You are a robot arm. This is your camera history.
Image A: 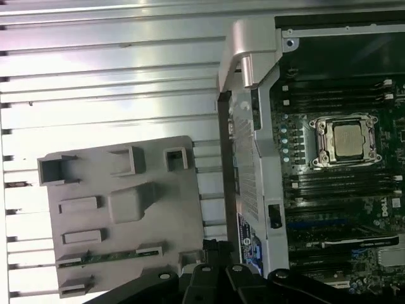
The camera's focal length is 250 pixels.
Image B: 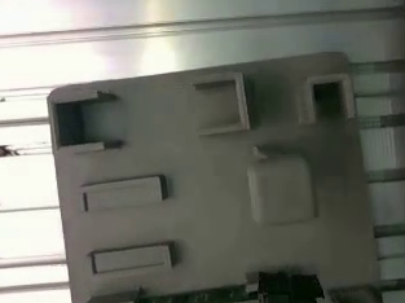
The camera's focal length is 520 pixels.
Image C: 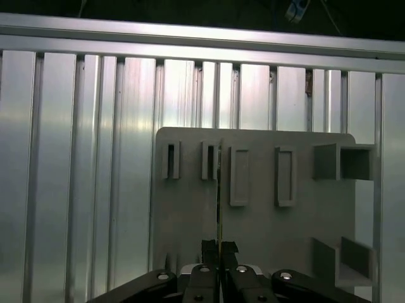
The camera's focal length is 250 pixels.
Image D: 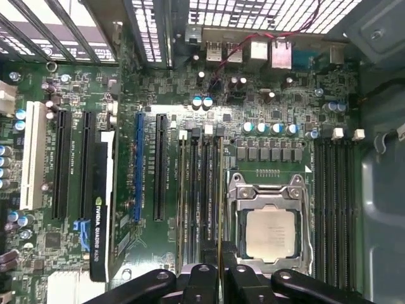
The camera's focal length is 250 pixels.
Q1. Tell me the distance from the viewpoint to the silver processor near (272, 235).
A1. 21.5 centimeters.

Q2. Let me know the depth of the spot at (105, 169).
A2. 14.7 centimeters.

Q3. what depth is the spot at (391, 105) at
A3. 20.4 centimeters.

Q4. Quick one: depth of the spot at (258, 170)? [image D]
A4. 22.5 centimeters.

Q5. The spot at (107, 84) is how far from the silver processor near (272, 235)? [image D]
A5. 19.4 centimeters.

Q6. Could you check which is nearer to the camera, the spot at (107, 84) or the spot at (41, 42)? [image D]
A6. The spot at (41, 42).

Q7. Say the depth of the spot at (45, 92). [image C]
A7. 24.9 centimeters.

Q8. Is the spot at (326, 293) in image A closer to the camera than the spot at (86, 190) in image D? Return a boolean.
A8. True

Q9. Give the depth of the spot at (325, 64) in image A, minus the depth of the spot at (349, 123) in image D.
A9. 7.6 centimeters.

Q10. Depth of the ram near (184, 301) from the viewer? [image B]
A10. 37.0 centimeters.

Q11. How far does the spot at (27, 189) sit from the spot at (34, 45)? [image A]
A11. 21.8 centimeters.

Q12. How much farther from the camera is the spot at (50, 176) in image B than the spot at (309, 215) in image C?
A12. 13.0 centimeters.

